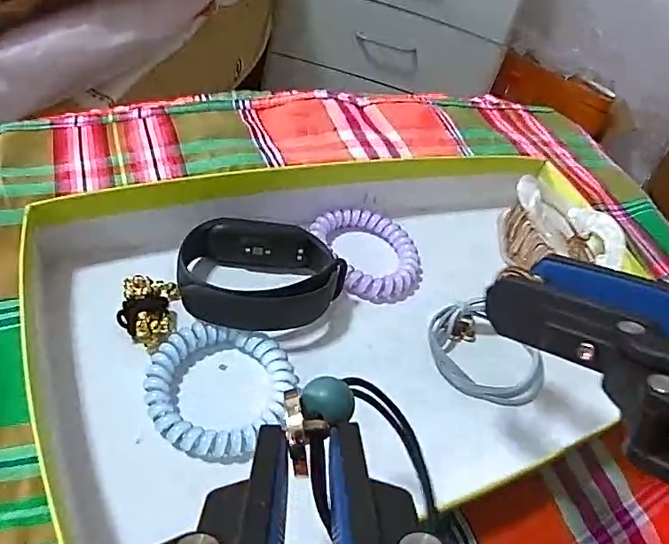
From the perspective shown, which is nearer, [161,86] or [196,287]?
[196,287]

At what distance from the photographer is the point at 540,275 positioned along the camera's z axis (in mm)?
175

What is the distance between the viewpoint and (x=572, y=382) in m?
0.232

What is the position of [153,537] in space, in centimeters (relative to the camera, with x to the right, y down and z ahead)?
(-5.5, 8.1, 14.6)

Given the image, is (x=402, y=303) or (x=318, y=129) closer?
(x=402, y=303)

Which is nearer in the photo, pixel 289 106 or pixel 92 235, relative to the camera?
pixel 92 235

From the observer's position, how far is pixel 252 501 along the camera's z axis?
0.289ft

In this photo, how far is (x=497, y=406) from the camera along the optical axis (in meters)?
0.213

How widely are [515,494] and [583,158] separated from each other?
29.8cm

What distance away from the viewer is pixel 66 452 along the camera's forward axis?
0.152 metres

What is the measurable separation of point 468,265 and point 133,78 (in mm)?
464

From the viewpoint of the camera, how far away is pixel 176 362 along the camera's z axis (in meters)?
0.184

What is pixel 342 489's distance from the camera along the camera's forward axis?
9.2 centimetres

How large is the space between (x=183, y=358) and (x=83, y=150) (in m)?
0.143

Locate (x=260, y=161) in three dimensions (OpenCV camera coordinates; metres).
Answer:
(-0.038, -0.058, 0.279)

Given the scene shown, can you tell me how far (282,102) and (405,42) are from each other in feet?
1.984

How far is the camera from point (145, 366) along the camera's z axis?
0.612ft

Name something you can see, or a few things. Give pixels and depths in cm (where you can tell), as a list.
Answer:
- black fitness band [260,279]
- grey bangle [482,364]
- pale blue coil hair tie [216,399]
- black cord necklace [410,443]
- lilac coil tie [375,253]
- yellow-rimmed tray [29,311]: 16.0 cm
